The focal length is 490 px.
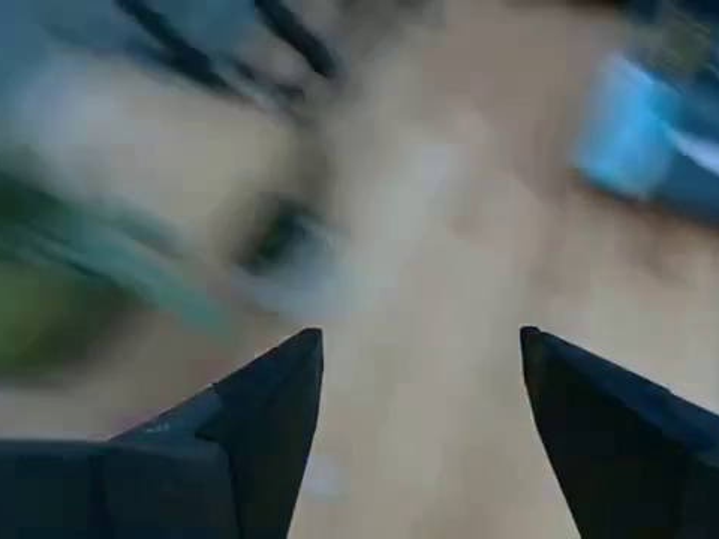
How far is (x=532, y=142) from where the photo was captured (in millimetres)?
555

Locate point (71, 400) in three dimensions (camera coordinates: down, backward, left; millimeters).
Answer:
(118, -441, 258)

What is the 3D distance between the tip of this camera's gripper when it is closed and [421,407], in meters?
0.327

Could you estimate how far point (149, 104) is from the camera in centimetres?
39.3

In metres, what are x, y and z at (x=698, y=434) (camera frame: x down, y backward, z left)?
(0.022, -0.061, -0.044)

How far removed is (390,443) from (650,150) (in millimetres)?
401

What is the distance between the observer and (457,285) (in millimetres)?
472

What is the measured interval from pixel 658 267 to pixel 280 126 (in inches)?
15.11

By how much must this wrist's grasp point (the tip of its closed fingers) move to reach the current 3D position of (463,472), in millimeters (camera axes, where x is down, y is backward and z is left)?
(145, -281, -71)

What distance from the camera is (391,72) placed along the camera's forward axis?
628 millimetres

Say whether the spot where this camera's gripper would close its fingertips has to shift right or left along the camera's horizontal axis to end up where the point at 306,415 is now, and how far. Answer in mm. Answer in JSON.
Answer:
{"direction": "left", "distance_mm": 25}

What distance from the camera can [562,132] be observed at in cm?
55.9

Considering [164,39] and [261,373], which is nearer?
[261,373]

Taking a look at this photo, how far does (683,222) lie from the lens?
1.605 feet

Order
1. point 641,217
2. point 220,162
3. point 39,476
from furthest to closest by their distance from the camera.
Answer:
1. point 641,217
2. point 220,162
3. point 39,476

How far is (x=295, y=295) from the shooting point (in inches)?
16.61

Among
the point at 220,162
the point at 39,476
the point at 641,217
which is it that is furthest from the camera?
the point at 641,217

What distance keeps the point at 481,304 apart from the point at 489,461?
143 millimetres

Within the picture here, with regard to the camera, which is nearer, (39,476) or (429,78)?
(39,476)

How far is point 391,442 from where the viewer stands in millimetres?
405

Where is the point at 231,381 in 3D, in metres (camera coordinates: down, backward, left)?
(0.018, -0.080, 0.021)

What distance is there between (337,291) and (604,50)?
48.6cm

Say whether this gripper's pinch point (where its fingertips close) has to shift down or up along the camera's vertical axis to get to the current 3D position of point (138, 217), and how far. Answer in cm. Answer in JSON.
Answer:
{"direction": "up", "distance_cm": 5.6}

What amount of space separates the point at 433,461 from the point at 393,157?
32.9 cm

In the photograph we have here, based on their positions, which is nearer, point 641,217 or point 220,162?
point 220,162

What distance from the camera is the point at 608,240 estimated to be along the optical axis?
0.486m
